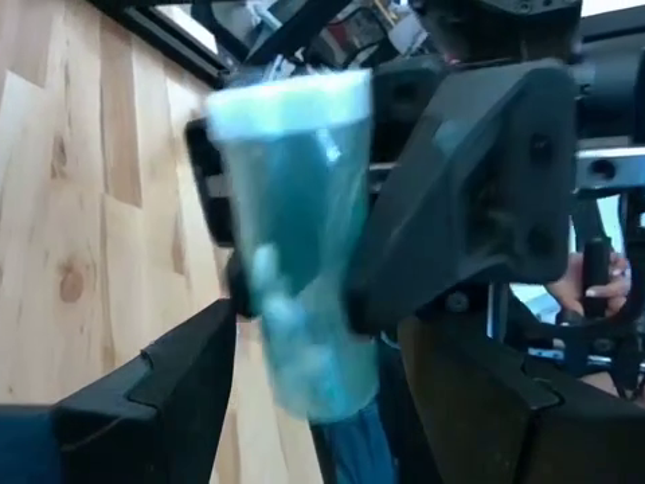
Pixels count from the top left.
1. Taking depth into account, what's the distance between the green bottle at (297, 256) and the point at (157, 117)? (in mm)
503 millimetres
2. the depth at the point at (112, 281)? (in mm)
344 millimetres
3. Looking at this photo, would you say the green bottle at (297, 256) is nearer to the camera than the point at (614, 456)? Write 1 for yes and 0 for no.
0
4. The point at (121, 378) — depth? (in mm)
63 millimetres
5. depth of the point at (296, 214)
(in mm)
84 millimetres
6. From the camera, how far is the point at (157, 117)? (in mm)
522 millimetres
